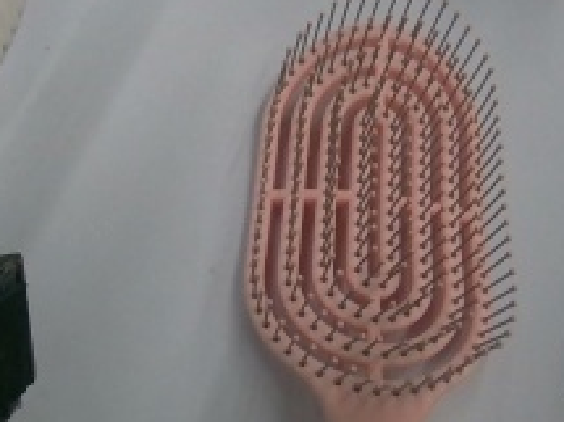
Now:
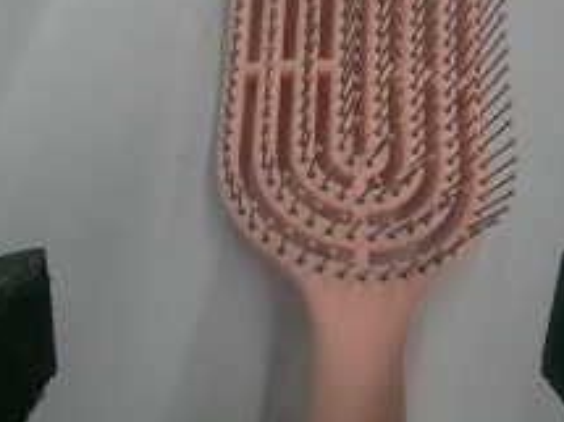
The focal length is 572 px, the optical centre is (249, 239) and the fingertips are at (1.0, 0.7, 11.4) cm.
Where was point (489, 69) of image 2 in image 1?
[489, 204]
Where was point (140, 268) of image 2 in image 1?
[168, 373]
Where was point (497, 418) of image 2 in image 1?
out of view
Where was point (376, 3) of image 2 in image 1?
[389, 144]
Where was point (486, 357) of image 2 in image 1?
out of view
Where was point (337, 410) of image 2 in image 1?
out of view
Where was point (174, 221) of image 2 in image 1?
[202, 330]
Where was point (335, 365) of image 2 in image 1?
out of view
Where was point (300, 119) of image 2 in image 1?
[321, 242]
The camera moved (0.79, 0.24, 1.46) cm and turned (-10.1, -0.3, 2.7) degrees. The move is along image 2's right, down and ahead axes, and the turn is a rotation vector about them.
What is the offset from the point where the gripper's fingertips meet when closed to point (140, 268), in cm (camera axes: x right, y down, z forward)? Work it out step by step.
Same point in image 1: (168, 373)
Lens distortion: small
Without the rotation = (168, 373) rotated by (10.1, 0.3, -2.7) degrees = (177, 273)
Shift in x = 177 − 140 = 37 px
Pixels from centre = 177 − 249 = -72 px
Depth = (focal length × move right − pixels from centre × move ahead) / shift = (572 × 0.79 − (-72) × 1.46) / 37 = (451.88 − (-105.12)) / 37 = 557 / 37 = 15.1 cm
Right of the camera = (x − centre x) × depth / focal length = (140 − 249) × 15.1 / 572 = -2.9 cm
Down from the camera = (y − centre y) × depth / focal length = (268 − 239) × 15.1 / 572 = 0.8 cm
Offset = (right, down, depth) − fingertips = (-2.9, 0.8, 15.1) − (1.0, 0.7, 11.4) = (-3.9, 0.1, 3.7) cm
Between the fingers? no
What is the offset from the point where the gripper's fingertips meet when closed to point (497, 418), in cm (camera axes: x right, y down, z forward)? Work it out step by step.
Same point in image 1: out of view, so can't triangulate
Depth by eye ≈ 14.4 cm
Right of the camera = (x − centre x) × depth / focal length = (497 − 249) × 14.4 / 572 = 6.2 cm
Down from the camera = (y − centre y) × depth / focal length = (418 − 239) × 14.4 / 572 = 4.5 cm
Offset = (right, down, depth) − fingertips = (6.2, 4.5, 14.4) − (1.0, 0.7, 11.4) = (5.2, 3.8, 3.0) cm
Between the fingers? no
